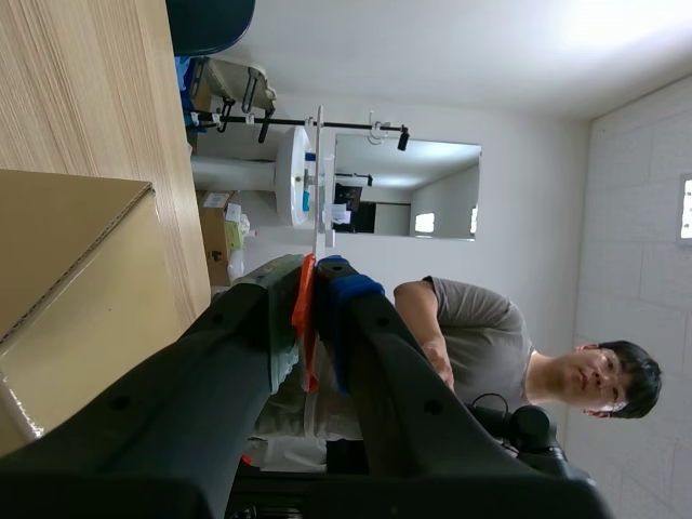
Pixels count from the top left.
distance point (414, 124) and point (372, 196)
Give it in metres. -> About 0.518 meters
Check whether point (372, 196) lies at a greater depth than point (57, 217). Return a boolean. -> True
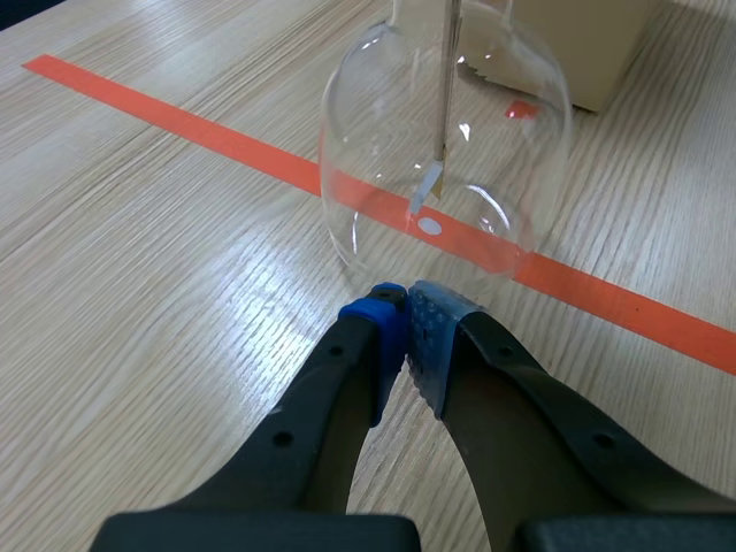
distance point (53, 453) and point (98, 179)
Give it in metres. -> About 0.145 meters
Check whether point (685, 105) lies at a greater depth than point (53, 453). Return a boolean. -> True
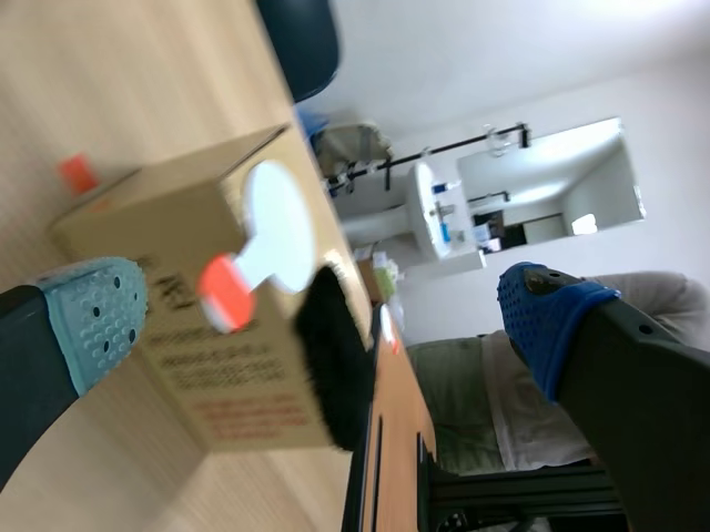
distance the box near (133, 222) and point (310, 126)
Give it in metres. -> About 1.930 meters
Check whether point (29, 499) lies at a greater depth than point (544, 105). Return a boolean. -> False
